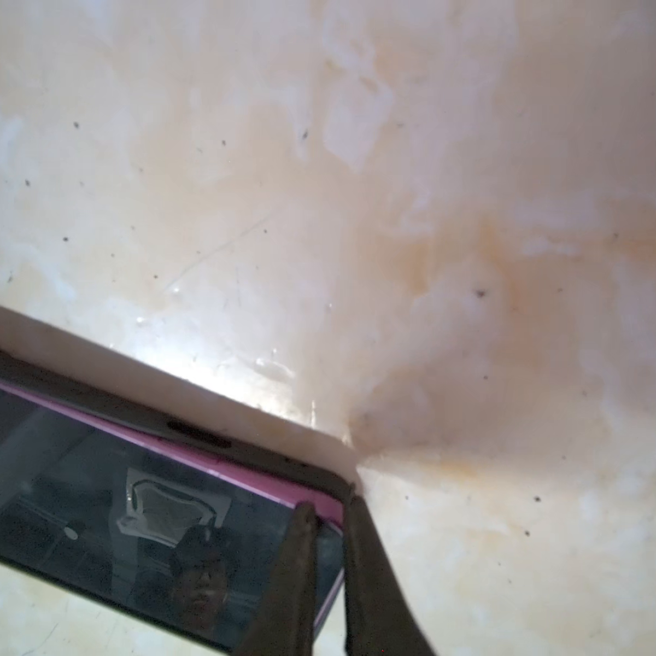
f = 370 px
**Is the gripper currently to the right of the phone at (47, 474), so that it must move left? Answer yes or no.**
yes

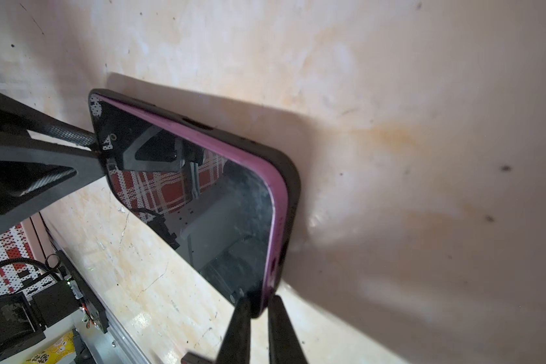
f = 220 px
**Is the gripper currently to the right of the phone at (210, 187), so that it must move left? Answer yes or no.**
yes

